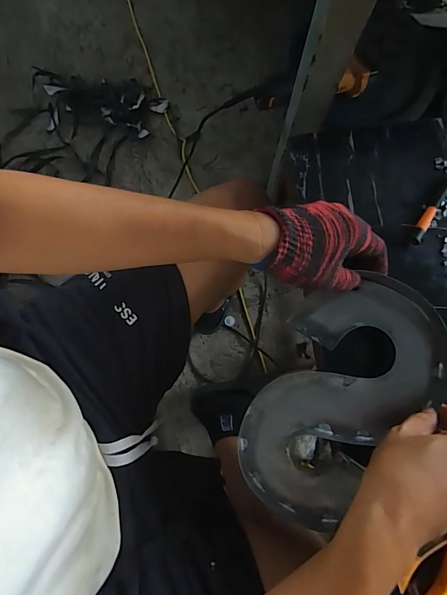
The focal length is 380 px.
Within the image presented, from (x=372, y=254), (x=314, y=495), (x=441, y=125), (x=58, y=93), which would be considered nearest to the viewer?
(x=372, y=254)

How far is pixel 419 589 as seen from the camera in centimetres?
37.9

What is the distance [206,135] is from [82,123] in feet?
1.156

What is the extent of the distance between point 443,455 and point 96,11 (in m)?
1.394

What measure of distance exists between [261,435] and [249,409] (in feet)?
0.100

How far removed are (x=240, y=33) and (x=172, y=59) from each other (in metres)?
0.208

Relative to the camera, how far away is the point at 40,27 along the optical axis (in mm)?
1107

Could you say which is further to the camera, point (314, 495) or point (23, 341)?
point (23, 341)

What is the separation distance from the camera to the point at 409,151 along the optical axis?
0.443m

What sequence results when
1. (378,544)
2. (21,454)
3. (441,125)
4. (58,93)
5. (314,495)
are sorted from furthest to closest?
(58,93) → (441,125) → (314,495) → (21,454) → (378,544)

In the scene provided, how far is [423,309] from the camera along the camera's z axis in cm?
40.1

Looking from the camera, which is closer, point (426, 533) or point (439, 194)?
point (426, 533)

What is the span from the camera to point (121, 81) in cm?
105.8

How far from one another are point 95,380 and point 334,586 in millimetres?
327

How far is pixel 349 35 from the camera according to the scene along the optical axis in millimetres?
428

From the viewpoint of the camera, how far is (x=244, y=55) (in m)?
1.035

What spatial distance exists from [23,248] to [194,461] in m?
0.401

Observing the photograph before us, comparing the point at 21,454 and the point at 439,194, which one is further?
the point at 439,194

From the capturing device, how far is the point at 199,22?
1.028 meters

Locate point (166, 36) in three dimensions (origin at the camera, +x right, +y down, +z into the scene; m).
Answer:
(-0.166, -0.769, 1.085)

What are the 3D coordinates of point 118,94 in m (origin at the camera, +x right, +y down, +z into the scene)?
(-0.293, -0.571, 1.047)

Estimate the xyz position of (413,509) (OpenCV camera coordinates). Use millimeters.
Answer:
(137, 153, 275)

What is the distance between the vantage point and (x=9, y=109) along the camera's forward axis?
105.9cm
